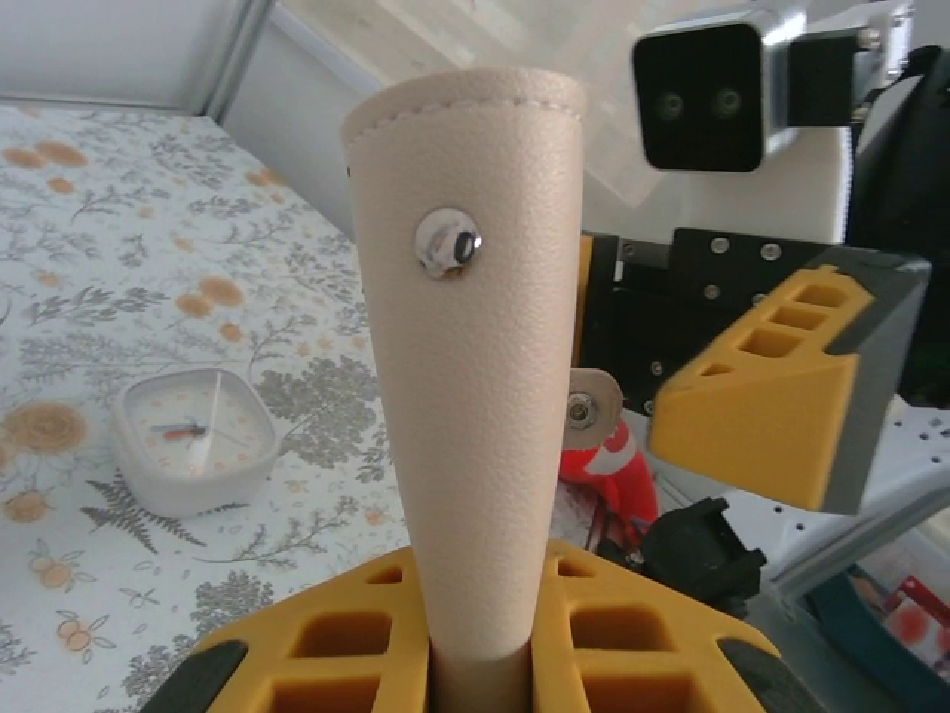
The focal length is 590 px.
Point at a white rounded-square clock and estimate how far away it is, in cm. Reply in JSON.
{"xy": [196, 441], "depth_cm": 37.0}
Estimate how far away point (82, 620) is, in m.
0.293
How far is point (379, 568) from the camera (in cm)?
8.1
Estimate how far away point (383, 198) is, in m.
0.054
